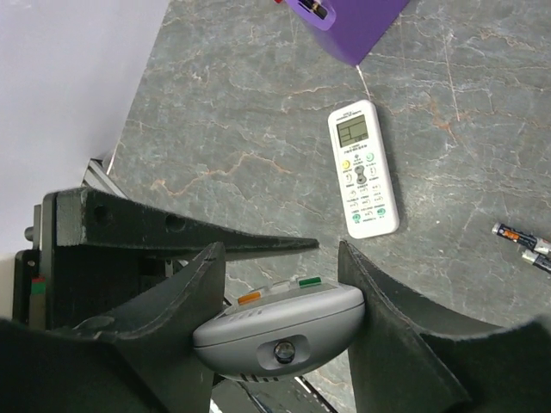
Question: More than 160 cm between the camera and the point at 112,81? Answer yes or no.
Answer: No

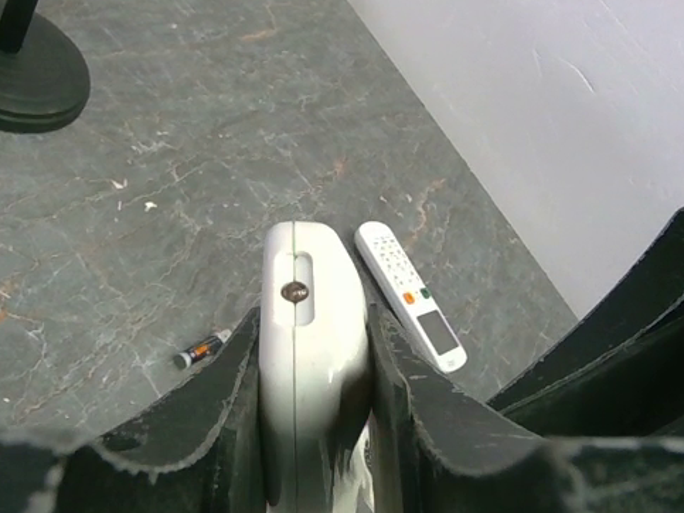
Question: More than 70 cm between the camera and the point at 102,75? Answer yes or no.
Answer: No

